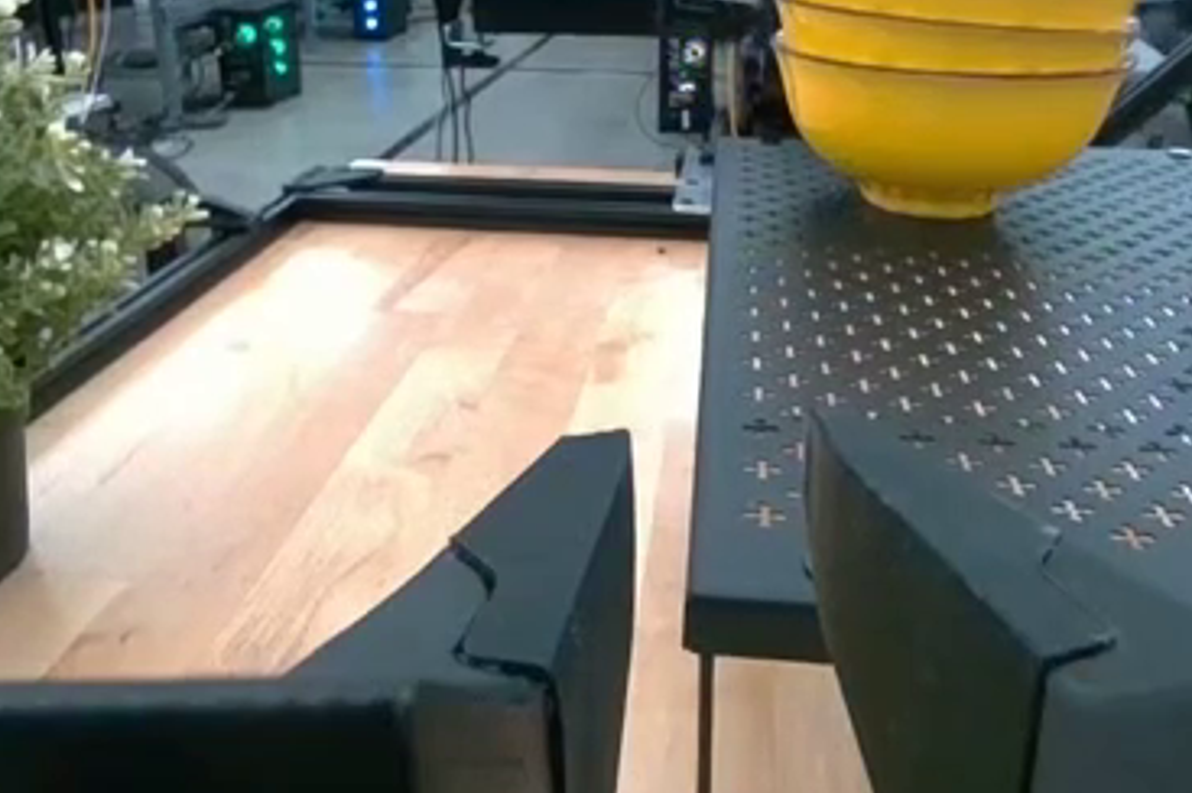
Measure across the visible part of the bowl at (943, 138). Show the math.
True size ≈ 9.1 cm
Edges: (801, 128), (1083, 147)
Size in the image = √((1083 − 801)² + (147 − 128)²) = 283 px
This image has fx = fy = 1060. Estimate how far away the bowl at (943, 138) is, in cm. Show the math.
Distance from the camera = focal length × true size ÷ size in the image = 1060 × 9.1 ÷ 283 = 34.1 cm
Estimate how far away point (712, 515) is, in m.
0.195
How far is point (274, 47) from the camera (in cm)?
391.3
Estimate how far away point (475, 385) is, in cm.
56.1
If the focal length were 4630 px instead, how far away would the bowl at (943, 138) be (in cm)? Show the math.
Distance from the camera = focal length × true size ÷ size in the image = 4630 × 9.1 ÷ 283 = 148.9 cm
